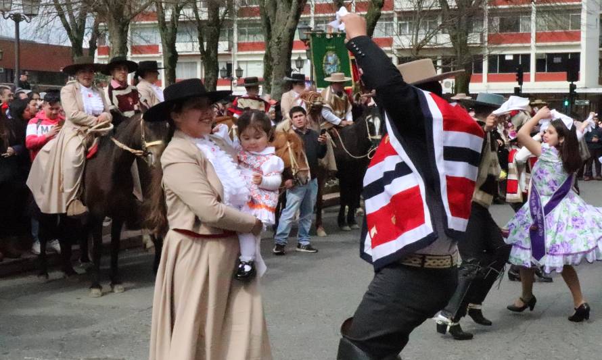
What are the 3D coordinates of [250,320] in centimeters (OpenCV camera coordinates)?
(-27, 75, 462)

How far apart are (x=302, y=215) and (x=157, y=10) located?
23.6 meters

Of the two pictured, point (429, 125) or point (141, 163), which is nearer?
point (429, 125)

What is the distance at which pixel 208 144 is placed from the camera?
4.73m

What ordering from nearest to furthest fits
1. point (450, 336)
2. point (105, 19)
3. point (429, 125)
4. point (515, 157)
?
point (429, 125) < point (450, 336) < point (515, 157) < point (105, 19)

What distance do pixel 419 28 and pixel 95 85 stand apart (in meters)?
34.5

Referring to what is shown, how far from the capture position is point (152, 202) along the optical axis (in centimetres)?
483

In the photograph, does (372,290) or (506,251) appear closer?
(372,290)

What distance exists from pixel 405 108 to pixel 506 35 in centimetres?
6503

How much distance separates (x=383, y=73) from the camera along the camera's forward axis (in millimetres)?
3828

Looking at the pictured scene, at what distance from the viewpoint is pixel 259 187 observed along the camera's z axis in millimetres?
4938

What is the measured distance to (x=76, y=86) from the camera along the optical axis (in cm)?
953

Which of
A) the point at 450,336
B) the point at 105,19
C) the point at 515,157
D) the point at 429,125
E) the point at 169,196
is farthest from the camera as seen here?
the point at 105,19

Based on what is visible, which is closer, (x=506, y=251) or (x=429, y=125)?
(x=429, y=125)

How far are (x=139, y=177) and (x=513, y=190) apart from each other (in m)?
4.14

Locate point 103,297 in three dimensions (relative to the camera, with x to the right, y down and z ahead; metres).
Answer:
(-2.03, 1.21, 8.84)

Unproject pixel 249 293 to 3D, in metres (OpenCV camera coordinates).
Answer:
(-0.28, 0.62, 4.68)

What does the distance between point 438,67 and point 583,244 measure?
86.6 feet

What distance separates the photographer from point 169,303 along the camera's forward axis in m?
4.60

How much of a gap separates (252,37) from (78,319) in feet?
238

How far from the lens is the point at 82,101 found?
9430 mm

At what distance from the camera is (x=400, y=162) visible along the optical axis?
13.0 ft

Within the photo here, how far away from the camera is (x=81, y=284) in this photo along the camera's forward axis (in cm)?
959
